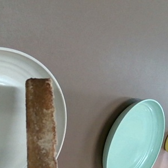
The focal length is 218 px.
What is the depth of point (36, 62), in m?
0.26
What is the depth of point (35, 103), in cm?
12.7
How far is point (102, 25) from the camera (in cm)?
33.7
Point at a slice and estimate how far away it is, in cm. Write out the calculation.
Location: (41, 143)
Edges: (26, 137), (56, 136)
Apparent size = √((56 − 26)² + (137 − 136)²) = 30 px
True size ≈ 1.7 cm
Distance from the camera = focal length × true size ÷ apparent size = 218 × 1.7 ÷ 30 = 12.4 cm
